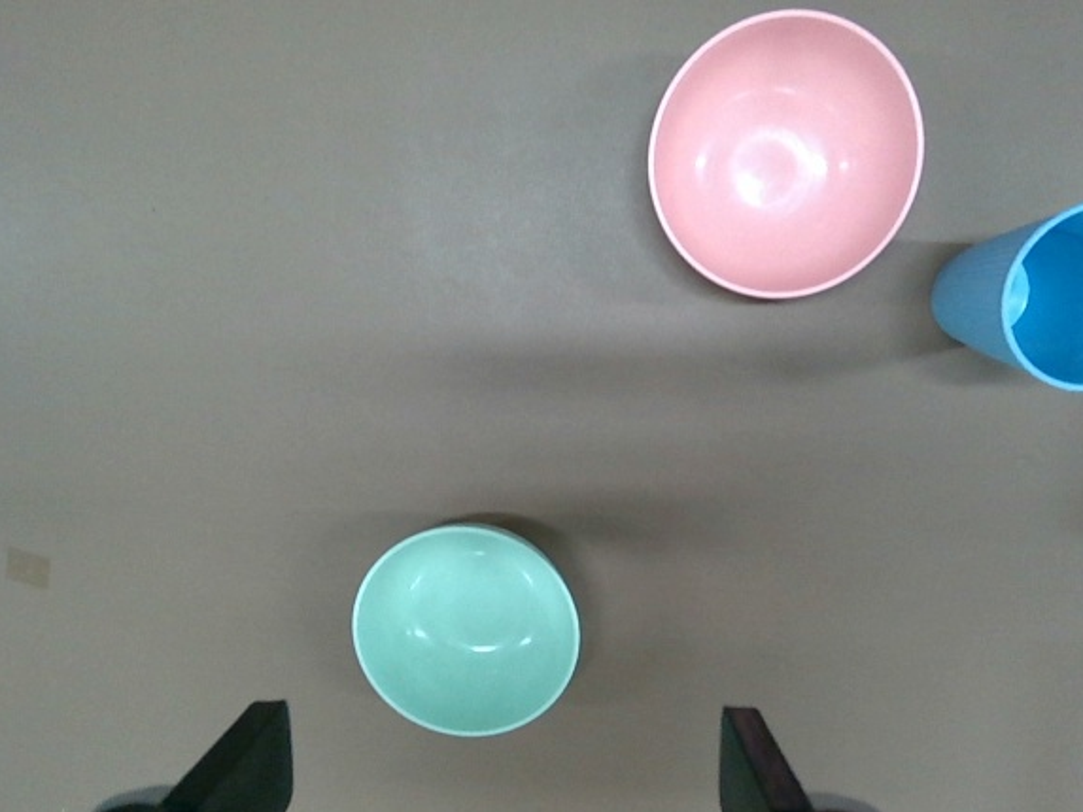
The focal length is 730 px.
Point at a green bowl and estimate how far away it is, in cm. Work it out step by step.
Position in the image: (465, 627)
Endpoints: (369, 680), (563, 582)
Span in pixels = sqrt((563 - 369)^2 + (680 - 582)^2) = 217 px
Physical span ≈ 13.2 cm
Depth = focal length * physical span / span in pixels = 730 * 13.2 / 217 = 44.4 cm
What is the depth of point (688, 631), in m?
0.479
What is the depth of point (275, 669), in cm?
50.4
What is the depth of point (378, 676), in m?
0.445
